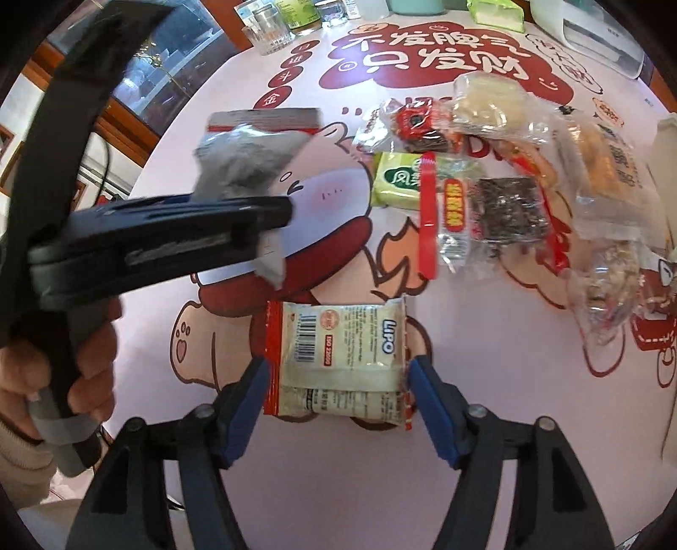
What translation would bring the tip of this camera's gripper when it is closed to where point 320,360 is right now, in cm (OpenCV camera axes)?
(-1.1, 0.1, 0.7)

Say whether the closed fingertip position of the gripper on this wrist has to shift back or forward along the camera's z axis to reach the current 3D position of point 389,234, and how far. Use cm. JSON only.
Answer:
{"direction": "forward", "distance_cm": 2.7}

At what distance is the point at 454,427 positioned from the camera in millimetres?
68

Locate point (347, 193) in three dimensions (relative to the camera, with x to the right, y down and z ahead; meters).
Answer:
(0.006, -0.069, 0.174)

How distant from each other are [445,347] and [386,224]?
8.3 cm

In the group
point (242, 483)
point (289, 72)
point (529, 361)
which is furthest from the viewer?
point (289, 72)

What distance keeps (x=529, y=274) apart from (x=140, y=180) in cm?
55.7

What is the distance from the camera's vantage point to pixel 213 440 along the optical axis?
6.4cm

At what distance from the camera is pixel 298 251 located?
173 millimetres

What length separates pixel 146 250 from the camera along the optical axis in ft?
0.199

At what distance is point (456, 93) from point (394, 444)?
0.761 ft

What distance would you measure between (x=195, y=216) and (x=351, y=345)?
9.8cm

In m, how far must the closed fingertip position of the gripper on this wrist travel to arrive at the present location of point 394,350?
0.028

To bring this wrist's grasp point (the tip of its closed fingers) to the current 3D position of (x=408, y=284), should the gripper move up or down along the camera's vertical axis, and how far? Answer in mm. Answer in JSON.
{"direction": "up", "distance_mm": 40}

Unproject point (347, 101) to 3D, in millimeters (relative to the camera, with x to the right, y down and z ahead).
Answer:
(8, -190, 209)

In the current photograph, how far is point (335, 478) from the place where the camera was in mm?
125

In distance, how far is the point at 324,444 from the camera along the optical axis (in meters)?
0.133

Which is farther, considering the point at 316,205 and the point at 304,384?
the point at 316,205

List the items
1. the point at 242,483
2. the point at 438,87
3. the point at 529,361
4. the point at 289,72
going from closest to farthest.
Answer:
the point at 529,361 < the point at 242,483 < the point at 438,87 < the point at 289,72

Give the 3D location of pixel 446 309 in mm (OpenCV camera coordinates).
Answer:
(59, 10, 134)

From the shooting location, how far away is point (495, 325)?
4.81 inches

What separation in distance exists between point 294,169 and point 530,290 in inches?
7.74

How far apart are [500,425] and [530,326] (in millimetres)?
78

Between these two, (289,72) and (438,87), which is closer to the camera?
(438,87)

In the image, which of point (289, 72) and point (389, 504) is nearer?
point (389, 504)

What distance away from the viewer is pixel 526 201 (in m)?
0.110

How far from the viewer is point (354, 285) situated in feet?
0.506
